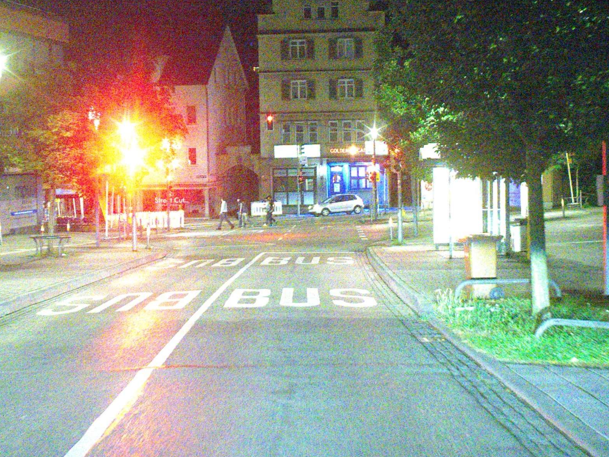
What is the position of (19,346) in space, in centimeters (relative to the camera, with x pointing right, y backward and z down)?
(-335, -1557, 137)

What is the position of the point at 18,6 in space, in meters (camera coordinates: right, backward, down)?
(-12.76, -58.99, -9.85)

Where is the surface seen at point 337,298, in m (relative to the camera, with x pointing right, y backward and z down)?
(0.52, -21.39, 1.12)

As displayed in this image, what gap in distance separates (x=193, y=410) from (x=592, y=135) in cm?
728

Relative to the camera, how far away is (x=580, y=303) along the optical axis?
55.8 ft

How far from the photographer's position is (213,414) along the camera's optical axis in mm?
9832

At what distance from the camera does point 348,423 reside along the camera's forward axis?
9.27m

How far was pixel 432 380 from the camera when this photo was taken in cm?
1164

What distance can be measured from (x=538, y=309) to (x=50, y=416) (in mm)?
8608

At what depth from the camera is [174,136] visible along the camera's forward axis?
70.0 metres

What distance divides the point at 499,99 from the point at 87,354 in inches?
216

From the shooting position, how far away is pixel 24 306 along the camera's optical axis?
20390mm

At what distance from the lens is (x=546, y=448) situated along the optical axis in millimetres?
8428

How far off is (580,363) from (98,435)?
15.9 feet

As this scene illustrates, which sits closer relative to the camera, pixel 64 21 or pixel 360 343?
pixel 360 343

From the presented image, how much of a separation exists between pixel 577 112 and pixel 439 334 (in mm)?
3017

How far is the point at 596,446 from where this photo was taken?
8.27 m

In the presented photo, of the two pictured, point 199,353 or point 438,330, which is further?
point 438,330

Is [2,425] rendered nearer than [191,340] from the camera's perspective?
Yes

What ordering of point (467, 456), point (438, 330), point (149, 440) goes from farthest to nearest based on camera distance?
point (438, 330), point (149, 440), point (467, 456)

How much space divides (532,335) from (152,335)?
15.5 ft

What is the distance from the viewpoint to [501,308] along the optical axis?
1681 centimetres

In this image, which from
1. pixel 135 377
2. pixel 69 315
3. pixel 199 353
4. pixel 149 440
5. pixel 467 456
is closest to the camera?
pixel 467 456
